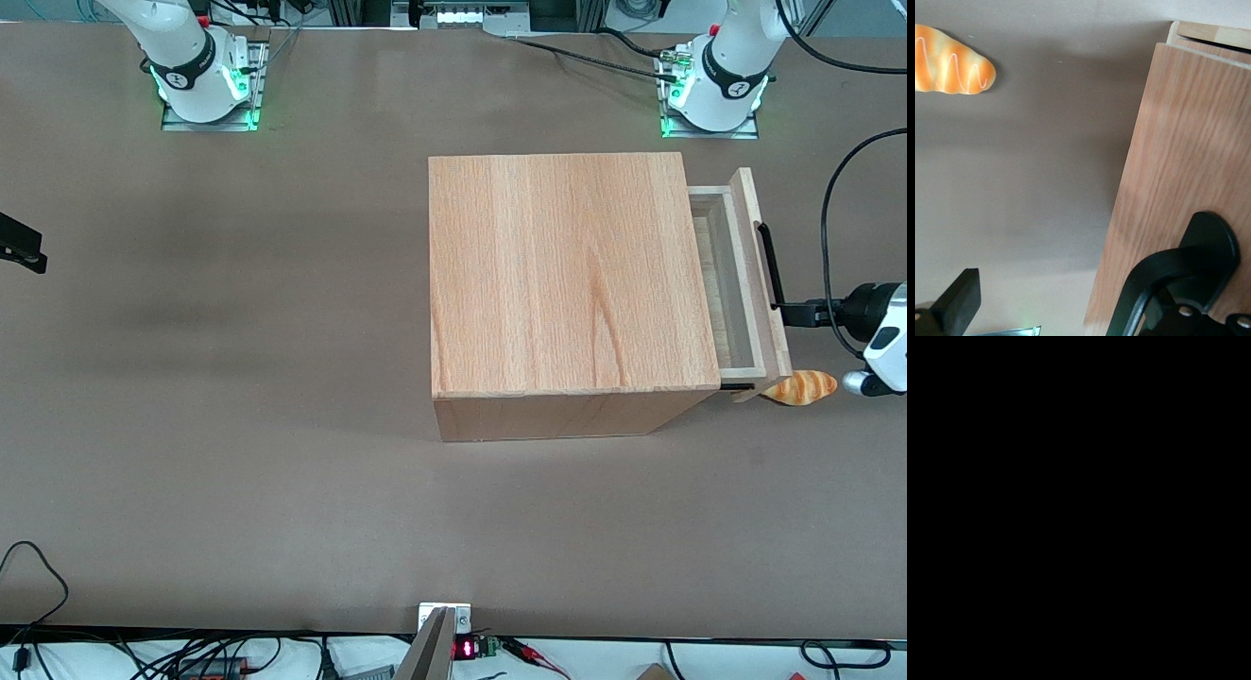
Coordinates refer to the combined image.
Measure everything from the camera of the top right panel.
Robot, is the orange striped bread roll near (920,59) under 4 in from your finger tips? True or false? Answer: False
